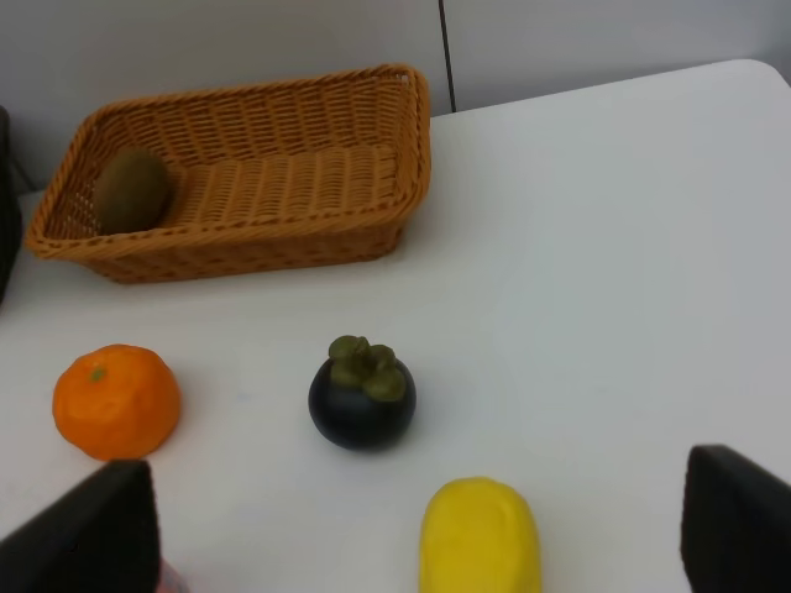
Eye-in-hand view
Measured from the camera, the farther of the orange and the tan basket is the tan basket.
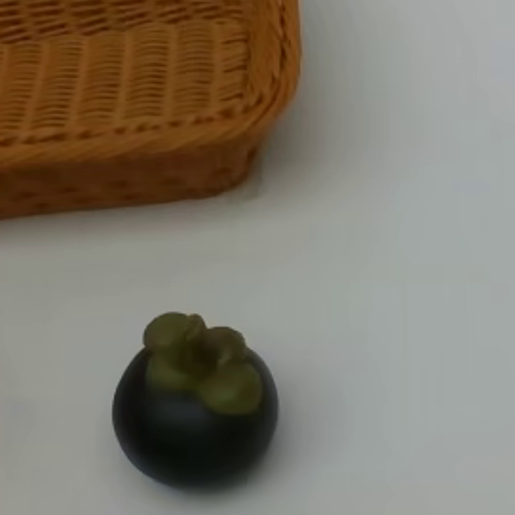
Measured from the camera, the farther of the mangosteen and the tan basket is the tan basket.
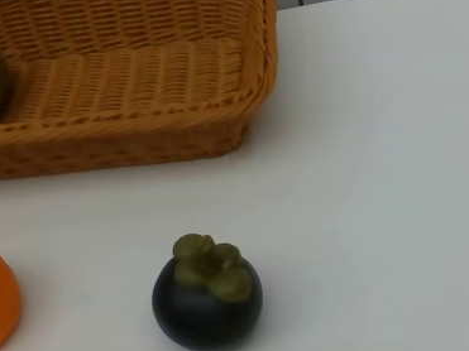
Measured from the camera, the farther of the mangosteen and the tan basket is the tan basket.
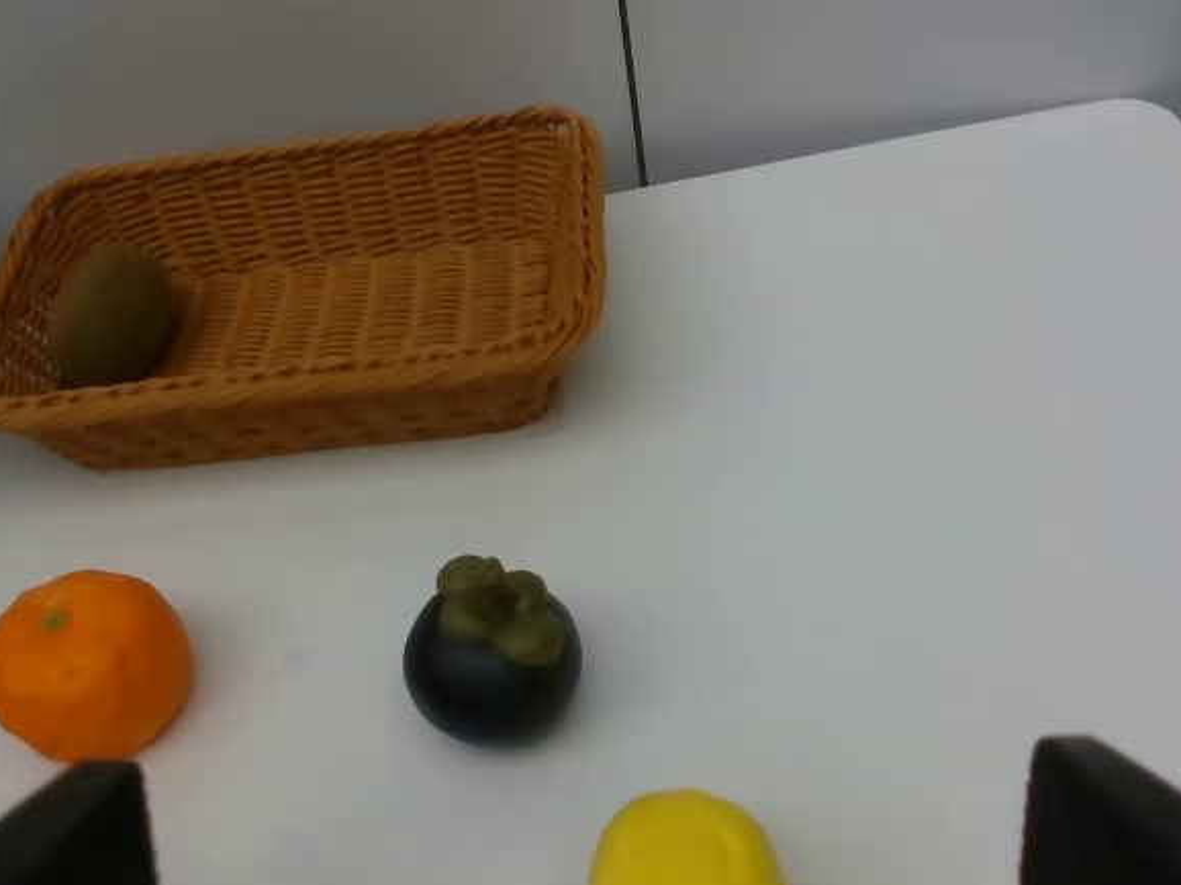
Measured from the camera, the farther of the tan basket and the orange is the tan basket.
